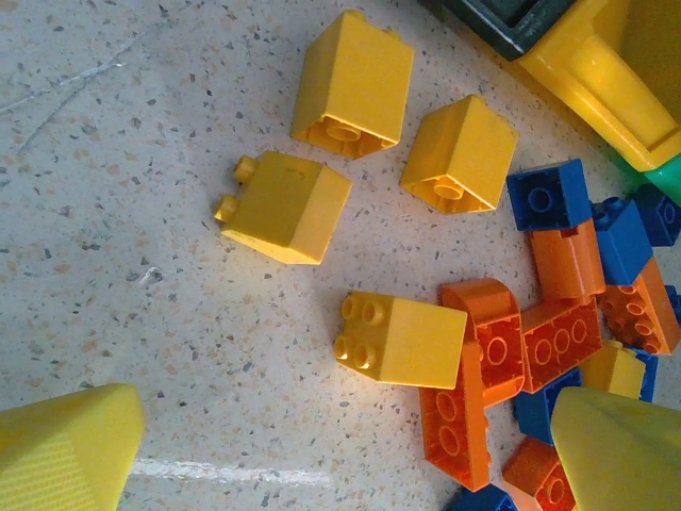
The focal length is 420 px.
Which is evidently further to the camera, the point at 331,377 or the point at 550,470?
the point at 550,470

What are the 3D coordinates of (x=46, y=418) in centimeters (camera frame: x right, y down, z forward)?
(-5.2, 2.9, 7.2)

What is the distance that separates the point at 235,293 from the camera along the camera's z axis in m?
0.155

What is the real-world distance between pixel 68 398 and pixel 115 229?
69 millimetres

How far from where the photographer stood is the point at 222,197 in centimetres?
14.4

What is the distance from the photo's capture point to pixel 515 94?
0.230 m

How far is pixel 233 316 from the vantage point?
15.5 cm

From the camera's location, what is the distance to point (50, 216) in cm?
12.7

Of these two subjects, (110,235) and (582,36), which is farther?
(582,36)

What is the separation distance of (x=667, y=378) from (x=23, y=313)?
1.323 feet

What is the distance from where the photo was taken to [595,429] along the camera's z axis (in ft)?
0.259

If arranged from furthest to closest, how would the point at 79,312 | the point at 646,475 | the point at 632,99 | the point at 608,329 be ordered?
the point at 608,329 → the point at 632,99 → the point at 79,312 → the point at 646,475

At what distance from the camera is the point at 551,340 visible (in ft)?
0.693

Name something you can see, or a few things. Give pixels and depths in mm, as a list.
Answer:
- legos (410, 341): 154 mm

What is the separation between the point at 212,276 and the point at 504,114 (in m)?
0.178

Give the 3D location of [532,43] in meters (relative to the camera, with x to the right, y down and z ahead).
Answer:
(0.086, -0.094, 0.183)

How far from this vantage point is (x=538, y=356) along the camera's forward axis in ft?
0.691

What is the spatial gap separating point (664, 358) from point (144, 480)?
358 mm
